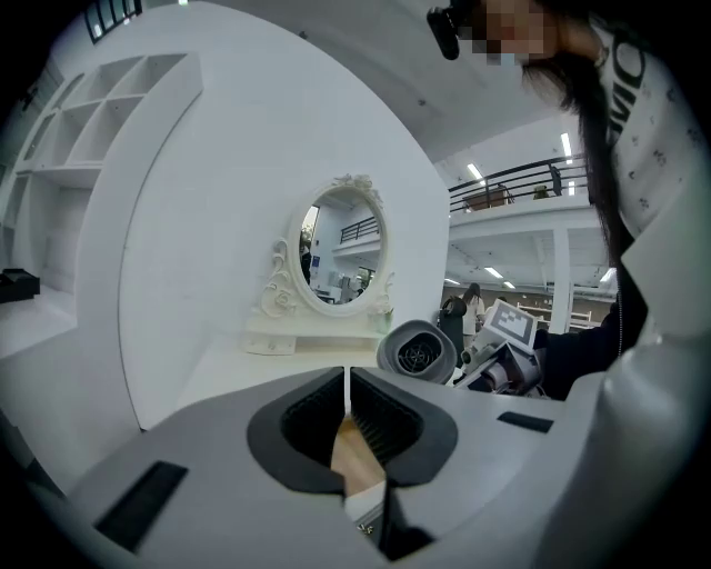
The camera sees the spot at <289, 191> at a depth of 63 cm.
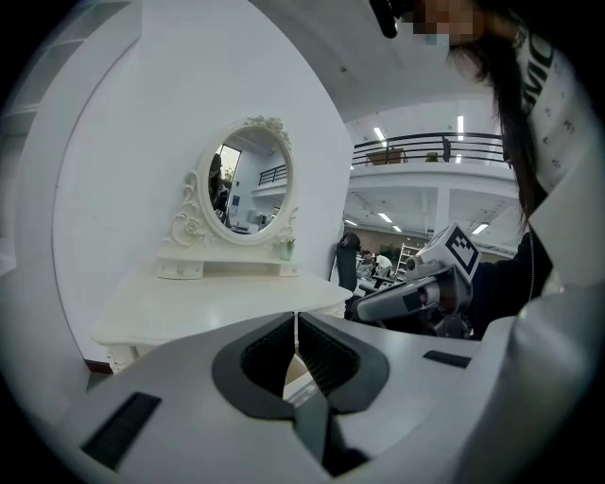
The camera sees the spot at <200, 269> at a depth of 48 cm.
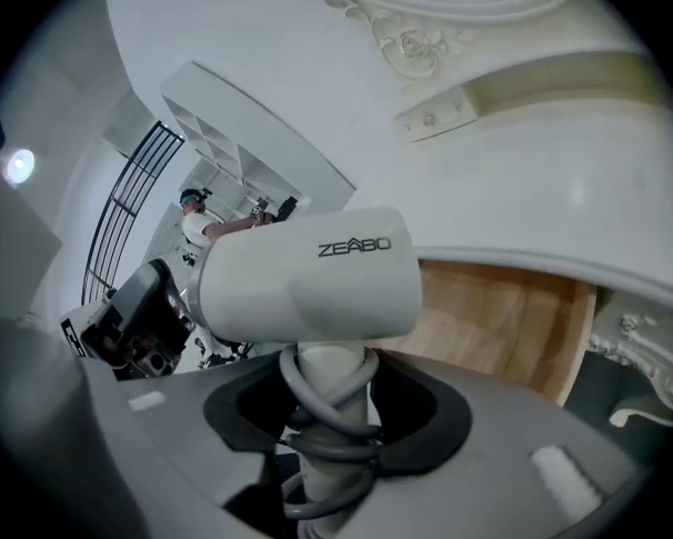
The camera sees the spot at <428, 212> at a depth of 20 cm.
